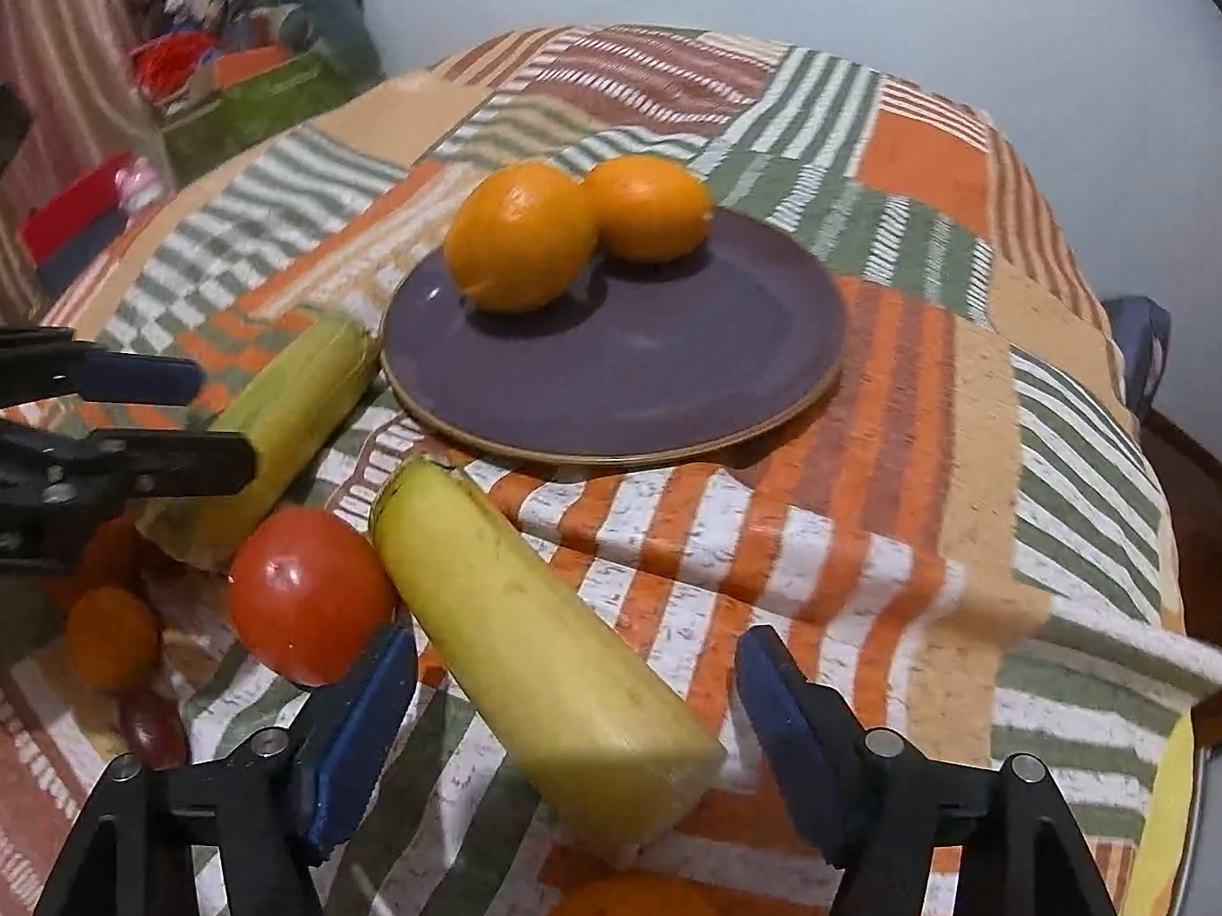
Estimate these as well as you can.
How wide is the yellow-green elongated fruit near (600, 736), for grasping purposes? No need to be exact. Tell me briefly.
Something like 33 mm.

